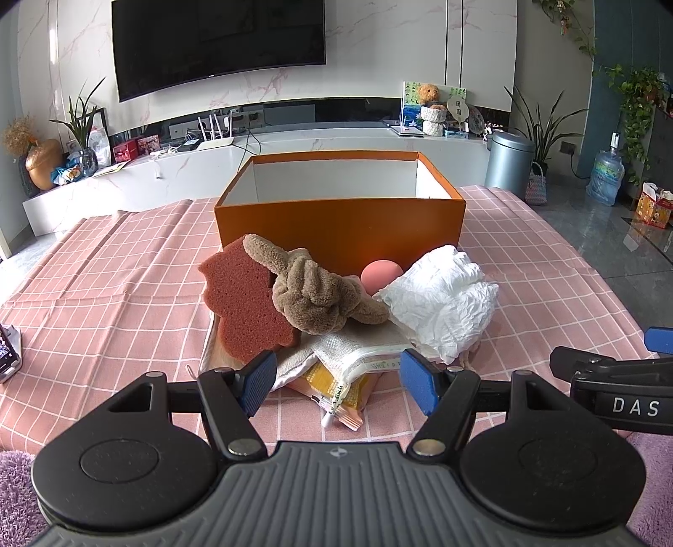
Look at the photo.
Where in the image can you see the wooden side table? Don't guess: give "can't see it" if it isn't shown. can't see it
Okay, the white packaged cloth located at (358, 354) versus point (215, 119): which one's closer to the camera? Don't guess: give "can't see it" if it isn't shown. the white packaged cloth located at (358, 354)
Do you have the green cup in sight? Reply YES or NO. NO
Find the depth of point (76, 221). 153.1 cm
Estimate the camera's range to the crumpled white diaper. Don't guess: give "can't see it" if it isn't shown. 28.2 cm
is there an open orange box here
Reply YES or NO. YES
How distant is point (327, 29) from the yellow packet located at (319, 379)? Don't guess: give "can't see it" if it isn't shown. 177.4 cm
